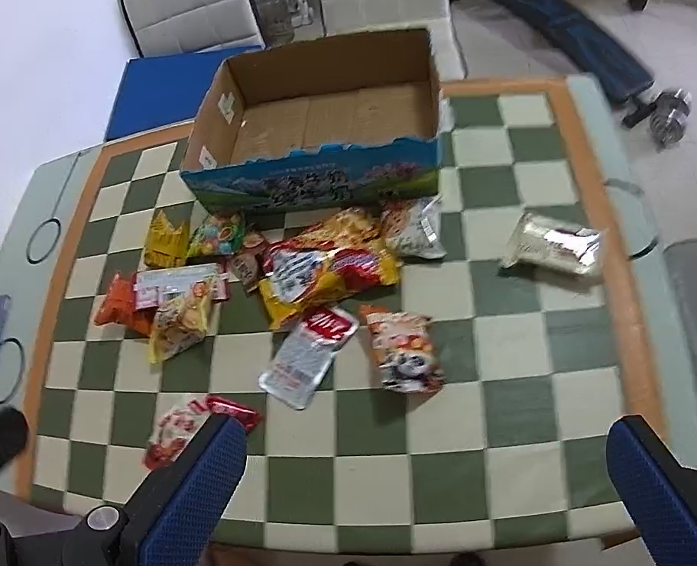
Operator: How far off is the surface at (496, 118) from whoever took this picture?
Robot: Depth: 0.667 m.
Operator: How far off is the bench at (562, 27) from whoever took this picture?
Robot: Depth: 1.532 m.
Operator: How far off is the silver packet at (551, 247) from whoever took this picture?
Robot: Depth: 0.538 m.
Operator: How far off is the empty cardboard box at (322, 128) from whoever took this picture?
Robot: Depth: 0.702 m.
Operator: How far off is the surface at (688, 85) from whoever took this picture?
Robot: Depth: 1.498 m.
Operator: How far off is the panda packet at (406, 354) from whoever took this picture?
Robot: Depth: 0.512 m.
